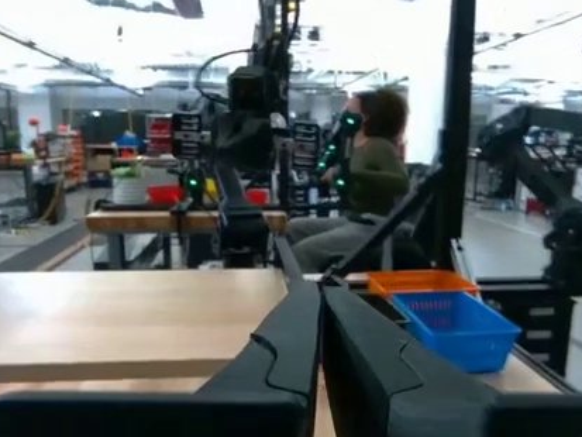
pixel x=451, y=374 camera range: 2.5 inches
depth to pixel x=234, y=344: 11.2 inches
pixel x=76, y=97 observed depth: 177.8 inches
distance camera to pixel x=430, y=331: 21.1 inches
